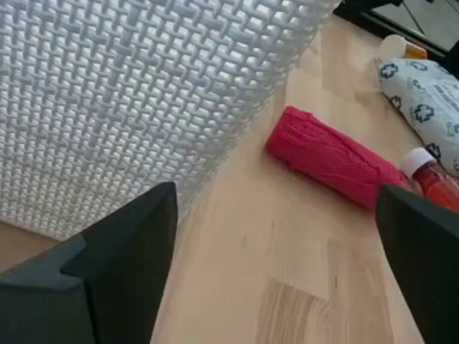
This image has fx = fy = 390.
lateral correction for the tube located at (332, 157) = Right
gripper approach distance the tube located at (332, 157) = 18.4 cm
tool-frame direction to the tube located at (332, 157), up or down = Down
